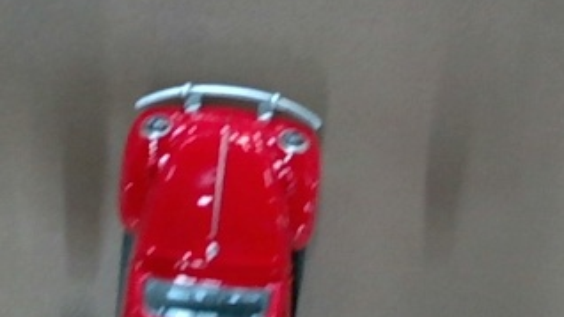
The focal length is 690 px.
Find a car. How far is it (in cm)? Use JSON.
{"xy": [220, 177], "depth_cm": 14.1}
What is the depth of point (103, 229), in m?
0.17
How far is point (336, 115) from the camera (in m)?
0.17
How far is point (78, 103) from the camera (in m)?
0.17
